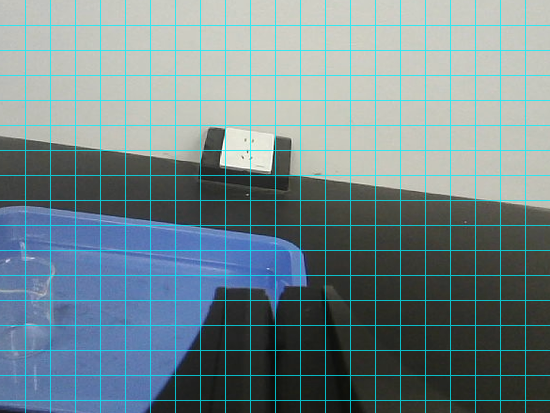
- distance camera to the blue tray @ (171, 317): 41 cm
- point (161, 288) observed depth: 45 cm
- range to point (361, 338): 9 cm
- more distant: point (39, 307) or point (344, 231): Point (344, 231)
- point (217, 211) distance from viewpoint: 64 cm
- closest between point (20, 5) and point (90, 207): Point (90, 207)
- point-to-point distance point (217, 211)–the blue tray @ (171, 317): 25 cm
